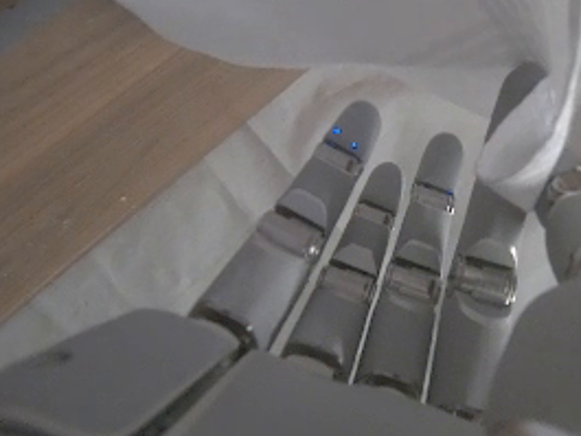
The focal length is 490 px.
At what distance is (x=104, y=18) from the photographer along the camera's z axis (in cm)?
30.6

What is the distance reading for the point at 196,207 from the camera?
0.526m

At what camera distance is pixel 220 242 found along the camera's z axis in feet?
1.694

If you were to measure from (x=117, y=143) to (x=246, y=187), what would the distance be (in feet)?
0.462

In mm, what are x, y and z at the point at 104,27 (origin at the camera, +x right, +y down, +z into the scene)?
(-94, -93, 311)

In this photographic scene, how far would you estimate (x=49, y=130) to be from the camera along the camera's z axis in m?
0.350

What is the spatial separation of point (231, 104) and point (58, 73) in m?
0.185

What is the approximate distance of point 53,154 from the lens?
0.370 meters

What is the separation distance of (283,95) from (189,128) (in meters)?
0.114

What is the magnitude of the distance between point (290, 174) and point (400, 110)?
12.9 centimetres

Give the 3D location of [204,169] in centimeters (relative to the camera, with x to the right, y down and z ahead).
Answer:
(-7.7, -4.2, 53.1)

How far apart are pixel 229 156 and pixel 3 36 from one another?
26.5 cm

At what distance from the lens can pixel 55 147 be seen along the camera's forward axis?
366 millimetres

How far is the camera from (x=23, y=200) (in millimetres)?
388

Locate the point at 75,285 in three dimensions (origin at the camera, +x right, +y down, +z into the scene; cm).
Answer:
(-19.1, 6.2, 52.4)

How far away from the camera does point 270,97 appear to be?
1.742ft

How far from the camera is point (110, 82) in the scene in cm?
35.1
